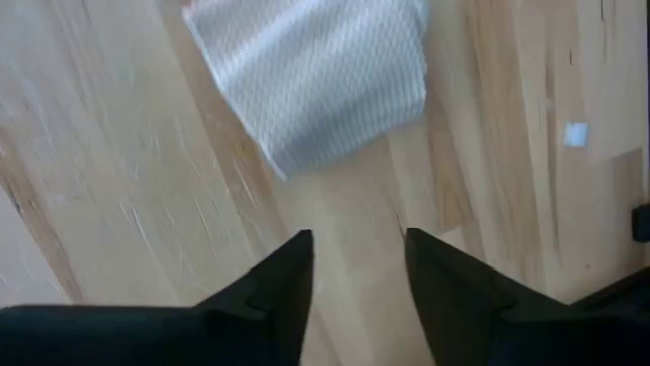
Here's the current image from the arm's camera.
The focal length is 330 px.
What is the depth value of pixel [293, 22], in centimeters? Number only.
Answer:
12
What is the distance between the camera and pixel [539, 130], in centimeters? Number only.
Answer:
20
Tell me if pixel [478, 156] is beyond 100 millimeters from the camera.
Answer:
yes
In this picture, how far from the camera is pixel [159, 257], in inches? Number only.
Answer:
6
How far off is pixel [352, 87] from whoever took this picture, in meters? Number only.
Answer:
0.13
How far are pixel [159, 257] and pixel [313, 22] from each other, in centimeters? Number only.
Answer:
13
